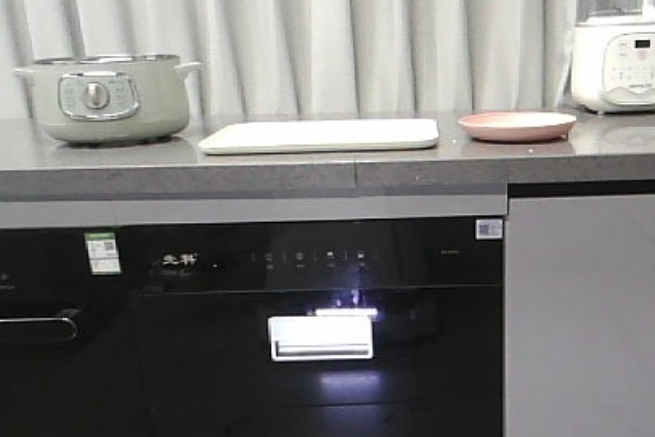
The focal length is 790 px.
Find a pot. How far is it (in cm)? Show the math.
Pixel: (109, 98)
Endpoints: (107, 55), (107, 142)
Size in the image = 142 - 55 = 87 px
Physical size ≈ 14.3 cm
Depth = focal length × physical size / size in the image = 790 × 14.3 / 87 = 129.9 cm
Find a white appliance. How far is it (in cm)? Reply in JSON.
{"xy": [626, 55], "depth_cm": 151.2}
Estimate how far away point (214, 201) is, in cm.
118.9
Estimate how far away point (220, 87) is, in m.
1.729
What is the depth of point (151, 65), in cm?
131.9
